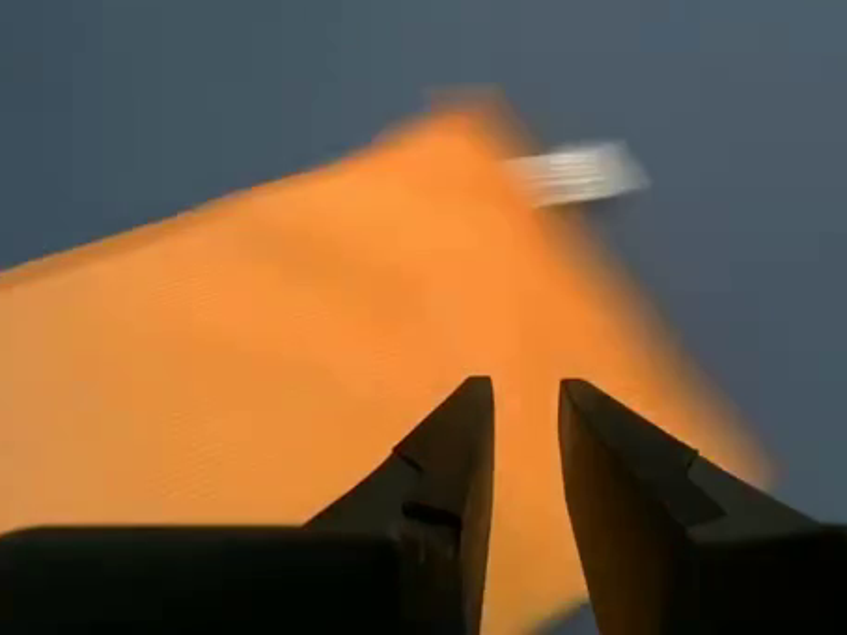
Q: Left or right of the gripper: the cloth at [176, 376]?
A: Left
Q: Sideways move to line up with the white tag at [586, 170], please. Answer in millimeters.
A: Right 35 millimeters
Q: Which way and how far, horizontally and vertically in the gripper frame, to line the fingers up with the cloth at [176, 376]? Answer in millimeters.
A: Left 98 millimeters, down 30 millimeters
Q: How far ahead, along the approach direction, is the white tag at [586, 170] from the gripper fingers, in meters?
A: About 0.132 meters
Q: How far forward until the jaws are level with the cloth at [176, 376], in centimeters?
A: About 6.7 centimeters
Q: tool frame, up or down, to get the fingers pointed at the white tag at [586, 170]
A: Up
